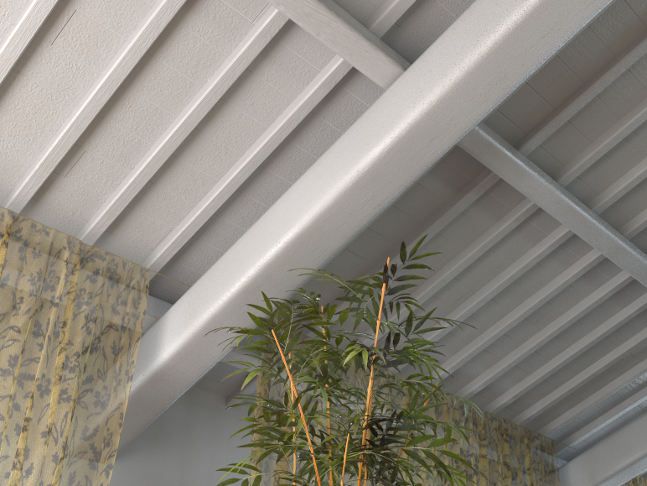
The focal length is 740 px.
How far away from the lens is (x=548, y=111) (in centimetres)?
422

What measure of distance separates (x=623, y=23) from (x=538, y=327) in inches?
99.6

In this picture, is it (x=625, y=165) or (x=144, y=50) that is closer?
(x=144, y=50)

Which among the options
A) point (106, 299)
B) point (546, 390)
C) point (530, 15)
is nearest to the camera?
point (530, 15)

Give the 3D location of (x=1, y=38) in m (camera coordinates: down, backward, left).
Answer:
(-0.89, -3.17, 1.40)

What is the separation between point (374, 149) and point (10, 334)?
25.9 ft

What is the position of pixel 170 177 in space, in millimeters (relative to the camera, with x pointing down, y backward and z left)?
(-346, -3906, 810)

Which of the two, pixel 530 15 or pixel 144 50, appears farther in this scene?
pixel 144 50

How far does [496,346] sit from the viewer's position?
18.9ft

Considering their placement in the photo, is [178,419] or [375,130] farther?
[178,419]

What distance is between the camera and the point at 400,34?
3.64 meters

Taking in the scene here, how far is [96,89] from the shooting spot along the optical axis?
338 cm

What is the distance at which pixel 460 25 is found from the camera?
3.28m

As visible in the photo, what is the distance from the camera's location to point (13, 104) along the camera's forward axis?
3.40m

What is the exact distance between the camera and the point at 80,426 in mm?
8844

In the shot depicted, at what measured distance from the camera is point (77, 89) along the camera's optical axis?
3428 mm

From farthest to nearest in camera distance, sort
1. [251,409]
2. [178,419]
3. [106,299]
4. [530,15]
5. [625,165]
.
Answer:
[106,299] → [178,419] → [625,165] → [251,409] → [530,15]

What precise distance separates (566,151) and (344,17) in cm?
187

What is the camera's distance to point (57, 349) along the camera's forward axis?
976 cm

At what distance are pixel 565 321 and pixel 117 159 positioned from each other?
11.7 ft

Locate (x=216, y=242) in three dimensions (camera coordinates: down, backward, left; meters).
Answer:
(-0.01, -4.31, 0.62)

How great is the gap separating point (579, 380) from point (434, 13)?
3869 millimetres

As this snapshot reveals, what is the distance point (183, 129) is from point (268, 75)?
1.63ft
